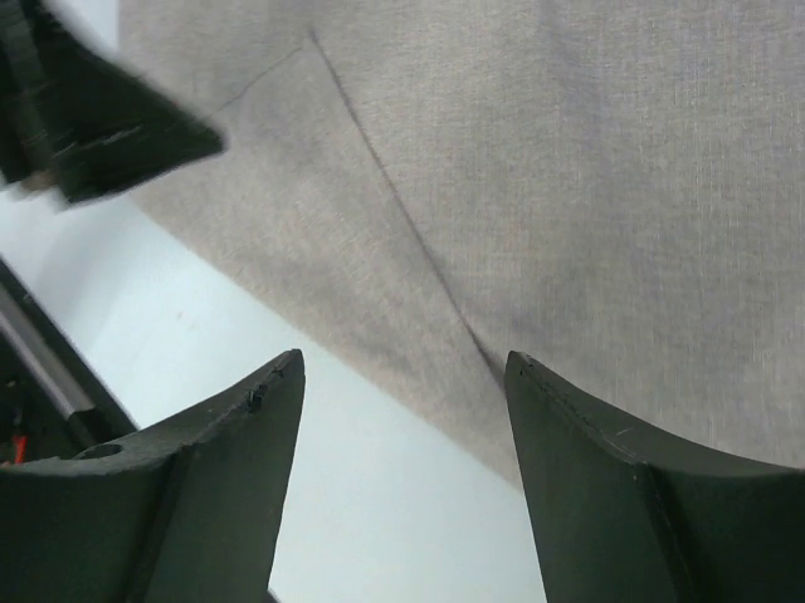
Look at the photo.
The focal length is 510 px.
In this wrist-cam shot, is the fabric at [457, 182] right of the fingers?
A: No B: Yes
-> B
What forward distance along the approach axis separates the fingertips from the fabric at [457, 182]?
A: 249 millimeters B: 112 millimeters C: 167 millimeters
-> C
